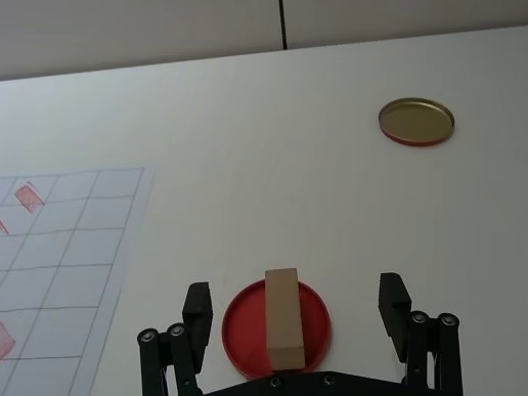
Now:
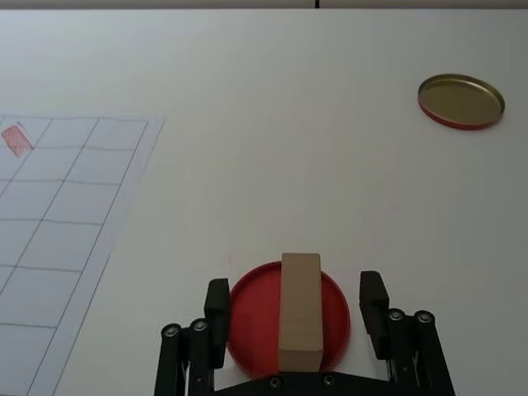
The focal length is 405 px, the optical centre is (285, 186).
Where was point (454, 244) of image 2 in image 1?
[417, 247]
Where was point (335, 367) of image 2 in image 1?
[320, 365]
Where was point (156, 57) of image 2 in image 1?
[145, 110]
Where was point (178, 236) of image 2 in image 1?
[179, 267]
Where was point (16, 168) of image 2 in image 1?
[32, 222]
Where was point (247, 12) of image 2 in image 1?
[222, 61]
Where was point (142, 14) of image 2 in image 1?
[129, 72]
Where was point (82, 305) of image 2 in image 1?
[101, 335]
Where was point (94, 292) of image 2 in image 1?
[111, 323]
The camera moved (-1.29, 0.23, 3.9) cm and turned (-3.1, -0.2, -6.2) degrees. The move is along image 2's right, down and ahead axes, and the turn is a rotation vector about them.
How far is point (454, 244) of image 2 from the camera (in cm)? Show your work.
Match in image 1: (417, 247)
Lens distortion: small
With the camera's turn undone = (417, 247) rotated by (3.1, 0.2, 6.2) degrees = (411, 239)
Shift in x = 411 - 454 = -43 px
Pixels from centre = 411 - 285 = 126 px
Depth = (focal length * move right - pixels from centre * move ahead) / shift = (405 * (-1.29) - 126 * 3.9) / (-43) = (-522.45 - 491.4) / (-43) = -1013.85 / (-43) = 23.6 cm
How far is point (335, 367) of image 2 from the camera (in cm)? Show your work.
Match in image 1: (320, 365)
Lens distortion: small
With the camera's turn undone = (320, 365) rotated by (3.1, 0.2, 6.2) degrees = (303, 342)
Shift in x = 303 - 335 = -32 px
Pixels from centre = 303 - 285 = 18 px
Depth = (focal length * move right - pixels from centre * move ahead) / shift = (405 * (-1.29) - 18 * 3.9) / (-32) = (-522.45 - 70.2) / (-32) = -592.65 / (-32) = 18.5 cm
